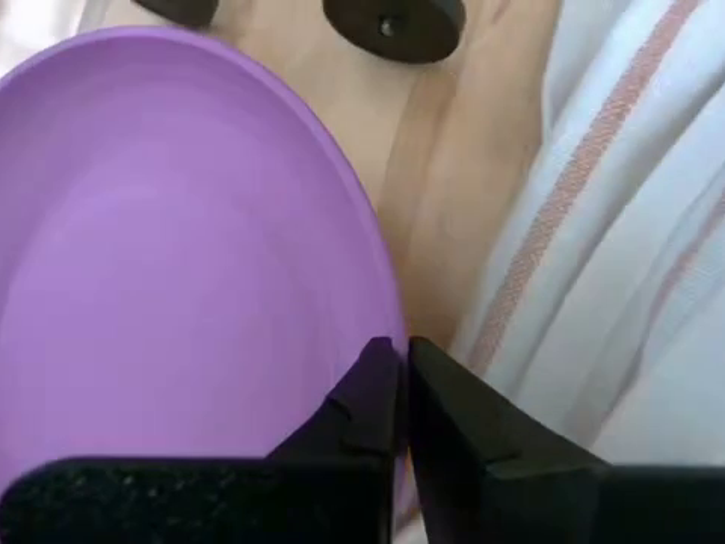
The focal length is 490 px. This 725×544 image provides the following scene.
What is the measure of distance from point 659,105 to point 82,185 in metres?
0.176

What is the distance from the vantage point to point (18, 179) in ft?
0.545

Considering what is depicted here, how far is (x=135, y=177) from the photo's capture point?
15.7cm

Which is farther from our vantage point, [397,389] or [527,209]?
[527,209]

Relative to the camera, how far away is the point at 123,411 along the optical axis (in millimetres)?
153

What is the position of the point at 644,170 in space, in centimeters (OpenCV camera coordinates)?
(6.8, -2.5, 12.1)

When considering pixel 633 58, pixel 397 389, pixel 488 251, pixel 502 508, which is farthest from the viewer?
pixel 488 251

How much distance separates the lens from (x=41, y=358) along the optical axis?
0.164 metres

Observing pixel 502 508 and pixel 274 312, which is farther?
pixel 274 312

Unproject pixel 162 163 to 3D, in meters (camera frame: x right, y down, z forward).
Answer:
(-0.064, -0.034, 0.153)

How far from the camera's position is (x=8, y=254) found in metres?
0.170

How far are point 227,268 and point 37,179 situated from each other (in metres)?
0.083

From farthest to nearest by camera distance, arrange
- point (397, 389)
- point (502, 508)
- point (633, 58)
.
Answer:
1. point (633, 58)
2. point (397, 389)
3. point (502, 508)

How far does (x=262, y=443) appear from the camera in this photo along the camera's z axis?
0.137m

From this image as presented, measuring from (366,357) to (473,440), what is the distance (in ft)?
0.112

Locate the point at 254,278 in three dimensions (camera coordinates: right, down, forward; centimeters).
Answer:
(-3.2, 0.2, 14.3)

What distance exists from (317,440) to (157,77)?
125 mm

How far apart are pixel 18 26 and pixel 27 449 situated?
0.197m

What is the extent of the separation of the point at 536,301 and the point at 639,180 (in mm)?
38

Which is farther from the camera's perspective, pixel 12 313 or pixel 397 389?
pixel 12 313

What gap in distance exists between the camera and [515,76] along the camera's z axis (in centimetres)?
16.6

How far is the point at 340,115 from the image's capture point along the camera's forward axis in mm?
180

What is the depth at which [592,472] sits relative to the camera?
36mm
